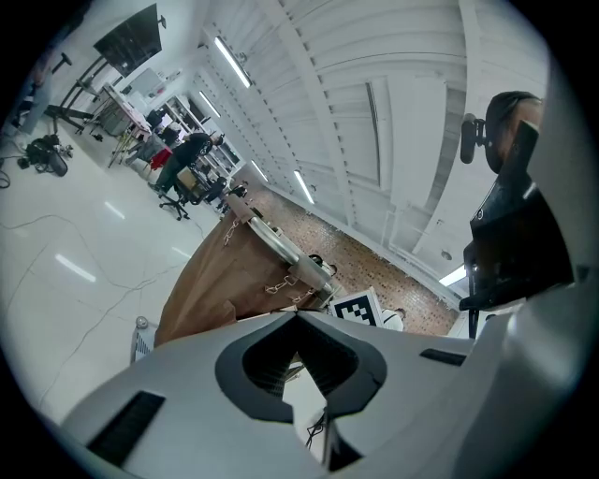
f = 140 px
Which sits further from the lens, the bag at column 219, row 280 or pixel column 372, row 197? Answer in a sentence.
The farther one is pixel column 372, row 197.
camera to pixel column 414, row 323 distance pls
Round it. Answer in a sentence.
I'd say 279 centimeters.
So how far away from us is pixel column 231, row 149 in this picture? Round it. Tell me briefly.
Looks like 395 centimeters.
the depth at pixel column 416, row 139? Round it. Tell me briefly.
Estimated at 108 centimeters.
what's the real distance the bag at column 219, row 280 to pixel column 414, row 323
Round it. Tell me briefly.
About 461 centimeters.
